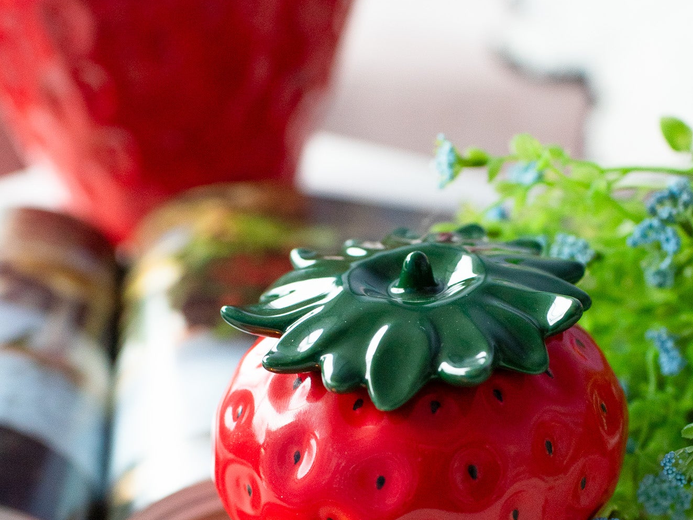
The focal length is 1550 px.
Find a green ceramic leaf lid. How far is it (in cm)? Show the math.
Position in the image: (417, 313)
Edge pixels: (231, 323), (588, 297)
Apparent size = sqrt((588 - 231)**2 + (323 - 297)**2) = 358 px
Actual size ~ 9.9 cm
Depth = focal length * actual size / apparent size = 1550 * 9.9 / 358 = 42.9 cm
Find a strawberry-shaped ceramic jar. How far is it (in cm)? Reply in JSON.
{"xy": [421, 454], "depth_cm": 41.9}
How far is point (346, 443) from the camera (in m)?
0.422
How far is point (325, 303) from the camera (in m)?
0.435
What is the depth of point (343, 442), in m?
0.423
